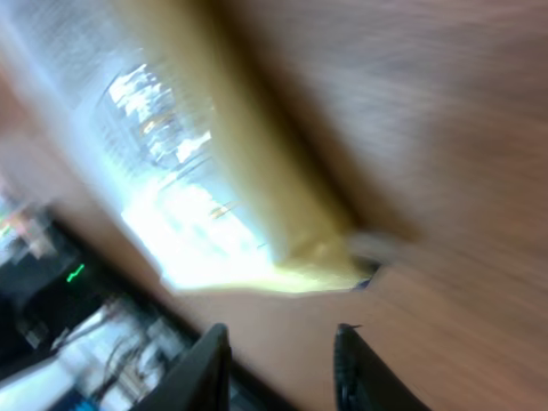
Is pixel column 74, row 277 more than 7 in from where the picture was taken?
yes
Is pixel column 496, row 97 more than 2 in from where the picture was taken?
yes
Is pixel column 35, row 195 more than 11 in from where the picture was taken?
yes
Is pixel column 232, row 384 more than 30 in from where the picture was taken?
no
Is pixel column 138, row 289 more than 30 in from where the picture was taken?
no
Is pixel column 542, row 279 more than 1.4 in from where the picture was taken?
yes
